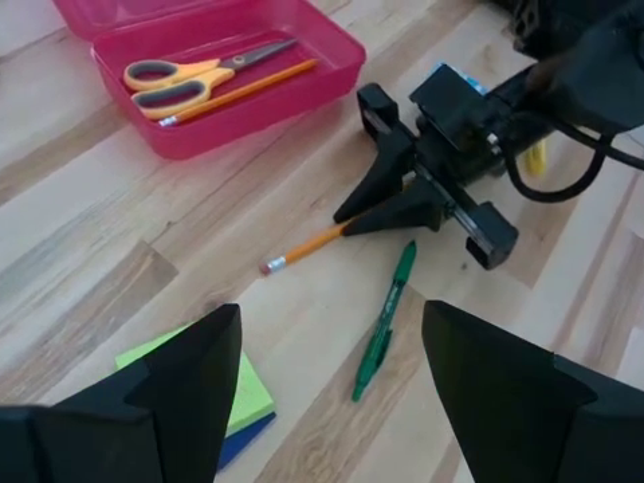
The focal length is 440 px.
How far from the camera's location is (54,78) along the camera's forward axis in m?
0.374

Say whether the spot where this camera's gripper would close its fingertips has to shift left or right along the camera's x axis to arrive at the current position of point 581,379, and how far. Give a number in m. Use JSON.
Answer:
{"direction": "right", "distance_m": 0.037}

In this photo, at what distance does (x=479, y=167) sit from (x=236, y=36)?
275 millimetres

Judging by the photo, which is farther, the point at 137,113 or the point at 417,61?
the point at 417,61

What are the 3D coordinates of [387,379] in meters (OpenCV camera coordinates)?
(0.046, 0.100, 0.318)

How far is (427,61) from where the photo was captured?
1.676ft

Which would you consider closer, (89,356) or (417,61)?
(89,356)

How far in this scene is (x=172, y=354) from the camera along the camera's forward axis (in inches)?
2.90

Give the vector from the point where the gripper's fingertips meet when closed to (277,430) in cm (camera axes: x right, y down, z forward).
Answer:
(-3.2, 10.4, 17.3)

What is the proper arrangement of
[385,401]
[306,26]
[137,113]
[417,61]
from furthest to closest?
[417,61]
[306,26]
[137,113]
[385,401]

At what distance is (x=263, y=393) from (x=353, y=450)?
74 mm

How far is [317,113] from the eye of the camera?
0.428 meters

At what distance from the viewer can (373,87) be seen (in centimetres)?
40.6

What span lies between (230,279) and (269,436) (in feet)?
0.374

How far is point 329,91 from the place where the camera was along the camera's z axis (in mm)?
418

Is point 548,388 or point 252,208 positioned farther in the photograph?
point 252,208

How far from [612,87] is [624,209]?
0.792 feet

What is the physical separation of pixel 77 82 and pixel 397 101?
31.4 cm

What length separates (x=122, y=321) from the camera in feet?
0.953

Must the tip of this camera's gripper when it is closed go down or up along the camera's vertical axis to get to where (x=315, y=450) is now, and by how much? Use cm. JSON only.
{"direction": "down", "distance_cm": 11.6}

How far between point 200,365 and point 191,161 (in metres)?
0.322

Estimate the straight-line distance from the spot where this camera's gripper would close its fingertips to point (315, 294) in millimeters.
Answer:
228

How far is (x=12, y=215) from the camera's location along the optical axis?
1.004 feet

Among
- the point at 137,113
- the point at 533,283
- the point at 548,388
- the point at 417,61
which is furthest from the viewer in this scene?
the point at 417,61

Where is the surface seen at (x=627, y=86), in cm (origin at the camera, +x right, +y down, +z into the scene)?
(18.3, -9.3, 27.4)

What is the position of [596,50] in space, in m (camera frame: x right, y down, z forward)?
(0.164, -0.115, 0.273)

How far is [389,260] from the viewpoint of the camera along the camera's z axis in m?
0.367
